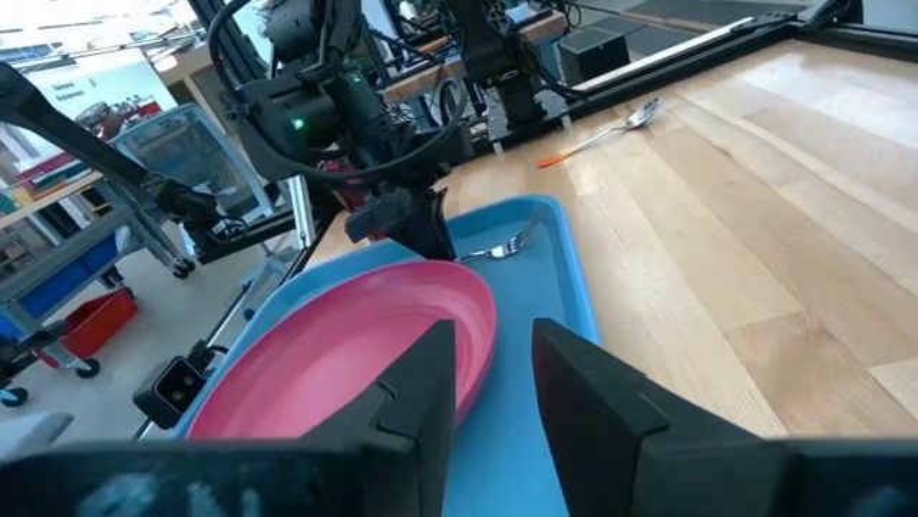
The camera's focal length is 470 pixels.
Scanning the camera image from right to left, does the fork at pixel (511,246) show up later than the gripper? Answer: no
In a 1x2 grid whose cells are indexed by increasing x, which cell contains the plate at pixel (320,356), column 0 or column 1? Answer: column 0
